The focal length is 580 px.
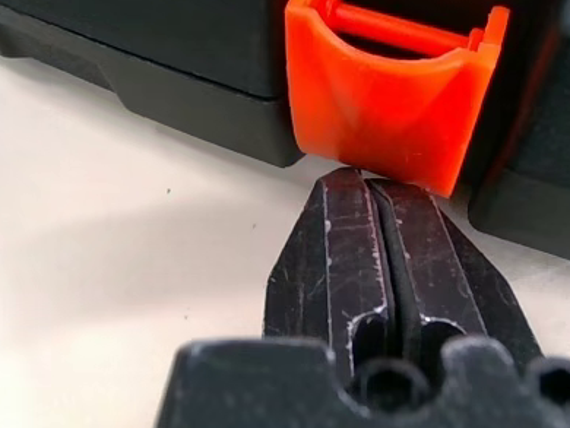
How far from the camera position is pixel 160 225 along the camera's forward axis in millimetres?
114

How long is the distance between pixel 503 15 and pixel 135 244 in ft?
0.255

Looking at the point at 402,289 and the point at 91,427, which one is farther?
the point at 91,427

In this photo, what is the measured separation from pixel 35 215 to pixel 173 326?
3.8 centimetres

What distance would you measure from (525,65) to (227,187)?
63 mm

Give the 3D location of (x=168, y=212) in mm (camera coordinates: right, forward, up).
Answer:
(-22, 115, 1)

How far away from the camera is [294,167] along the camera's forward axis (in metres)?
0.115

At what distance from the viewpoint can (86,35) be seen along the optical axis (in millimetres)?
95

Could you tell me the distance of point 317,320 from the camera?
2.36 inches

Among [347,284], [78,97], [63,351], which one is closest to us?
[347,284]

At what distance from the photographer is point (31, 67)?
13.9 centimetres

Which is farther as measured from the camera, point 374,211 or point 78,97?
point 78,97

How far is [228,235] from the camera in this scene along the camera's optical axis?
0.364 ft

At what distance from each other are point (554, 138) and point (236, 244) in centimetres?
6.1

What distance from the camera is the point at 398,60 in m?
0.070

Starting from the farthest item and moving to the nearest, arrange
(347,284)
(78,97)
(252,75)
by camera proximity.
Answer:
(78,97), (252,75), (347,284)

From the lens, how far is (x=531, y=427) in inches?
1.72

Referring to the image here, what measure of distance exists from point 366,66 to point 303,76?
12mm

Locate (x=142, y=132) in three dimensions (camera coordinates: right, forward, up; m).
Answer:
(-0.030, 0.125, 0.018)

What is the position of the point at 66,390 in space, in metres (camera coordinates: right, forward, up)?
(-0.037, 0.102, -0.030)

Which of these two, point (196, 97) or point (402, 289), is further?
point (196, 97)

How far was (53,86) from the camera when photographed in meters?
0.135
